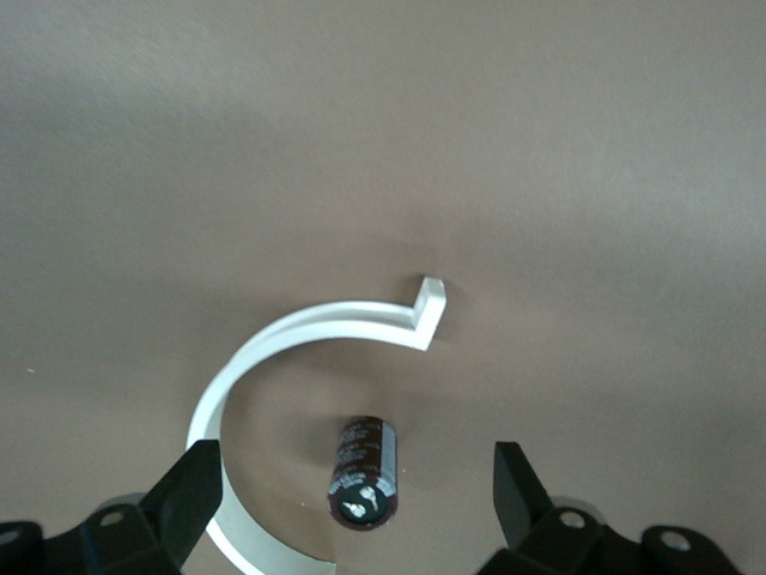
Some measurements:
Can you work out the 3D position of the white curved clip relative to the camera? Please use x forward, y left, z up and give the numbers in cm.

(23.6, 6.9, -13.1)

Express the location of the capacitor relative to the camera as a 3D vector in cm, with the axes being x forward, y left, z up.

(19.1, 1.0, -8.4)

